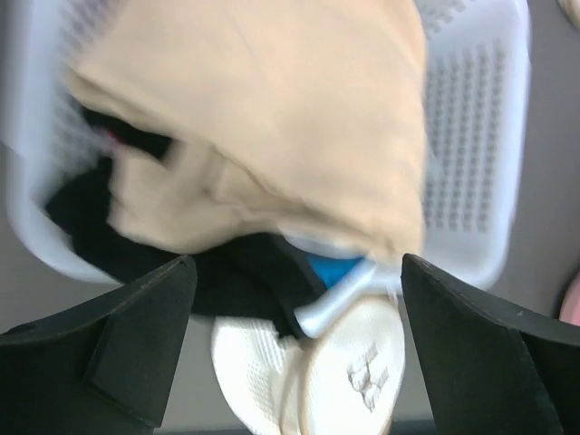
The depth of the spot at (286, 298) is 0.20 m.
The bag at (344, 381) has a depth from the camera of 0.31 m.
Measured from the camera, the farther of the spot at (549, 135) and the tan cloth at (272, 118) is the spot at (549, 135).
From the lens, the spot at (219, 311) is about 0.20 m away.
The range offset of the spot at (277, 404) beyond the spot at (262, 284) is 0.12 m.
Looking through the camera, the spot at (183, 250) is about 0.19 m away.
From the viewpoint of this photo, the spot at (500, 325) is 0.08 m away.
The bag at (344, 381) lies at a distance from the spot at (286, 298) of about 0.15 m.
